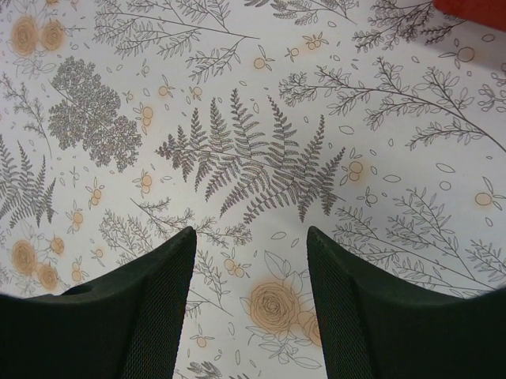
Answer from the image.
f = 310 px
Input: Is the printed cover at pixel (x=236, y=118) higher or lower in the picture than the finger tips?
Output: In the picture, the printed cover at pixel (x=236, y=118) appears higher than the finger tips.
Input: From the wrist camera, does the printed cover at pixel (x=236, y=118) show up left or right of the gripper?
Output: Left, I think.
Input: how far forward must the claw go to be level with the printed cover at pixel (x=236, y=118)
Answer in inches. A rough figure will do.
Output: Something like 5in.
